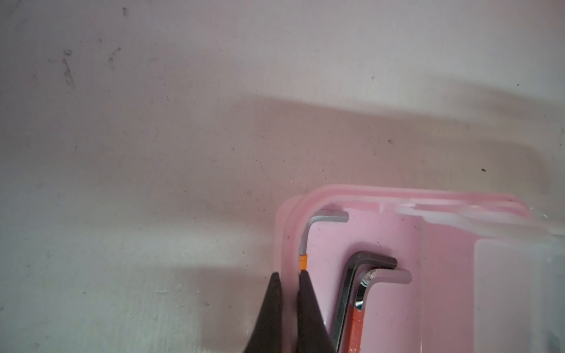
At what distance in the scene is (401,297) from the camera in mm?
179

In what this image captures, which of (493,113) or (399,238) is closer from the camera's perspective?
(399,238)

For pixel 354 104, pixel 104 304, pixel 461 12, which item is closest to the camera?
pixel 104 304

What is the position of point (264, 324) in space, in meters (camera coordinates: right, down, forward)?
(-0.006, 0.047, 0.065)

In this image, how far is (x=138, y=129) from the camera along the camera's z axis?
13.4 centimetres

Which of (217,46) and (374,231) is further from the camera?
(374,231)

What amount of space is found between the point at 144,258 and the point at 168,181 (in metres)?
0.051

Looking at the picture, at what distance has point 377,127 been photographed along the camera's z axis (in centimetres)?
17.7

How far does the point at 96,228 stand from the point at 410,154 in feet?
0.820

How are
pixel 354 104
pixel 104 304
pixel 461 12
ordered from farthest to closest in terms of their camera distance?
pixel 461 12, pixel 354 104, pixel 104 304

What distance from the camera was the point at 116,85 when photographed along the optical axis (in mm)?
132

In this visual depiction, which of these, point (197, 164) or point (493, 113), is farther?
point (493, 113)

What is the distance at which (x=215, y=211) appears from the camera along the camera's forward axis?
0.144 meters

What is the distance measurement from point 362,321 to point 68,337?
0.205 meters

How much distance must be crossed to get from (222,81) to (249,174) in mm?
68

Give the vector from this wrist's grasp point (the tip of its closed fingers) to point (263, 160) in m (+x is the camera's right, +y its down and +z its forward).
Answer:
(-0.015, -0.060, 0.059)

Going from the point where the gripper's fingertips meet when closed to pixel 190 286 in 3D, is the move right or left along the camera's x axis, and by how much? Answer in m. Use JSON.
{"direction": "left", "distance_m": 0.065}

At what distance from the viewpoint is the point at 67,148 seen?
4.91 inches

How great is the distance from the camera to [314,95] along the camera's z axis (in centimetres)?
16.4

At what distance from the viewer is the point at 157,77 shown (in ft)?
0.453

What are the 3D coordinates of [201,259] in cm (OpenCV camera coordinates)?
(-5.9, 5.8, 14.1)

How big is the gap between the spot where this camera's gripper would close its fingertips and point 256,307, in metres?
0.073

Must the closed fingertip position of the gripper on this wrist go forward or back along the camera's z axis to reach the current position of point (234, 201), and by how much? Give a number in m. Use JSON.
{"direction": "forward", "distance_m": 0.053}

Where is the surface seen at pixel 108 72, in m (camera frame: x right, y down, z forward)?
(-0.117, -0.063, 0.132)

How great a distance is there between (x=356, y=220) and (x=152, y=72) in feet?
0.621

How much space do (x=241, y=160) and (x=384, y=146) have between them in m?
0.127

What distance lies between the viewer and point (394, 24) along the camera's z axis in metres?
0.186
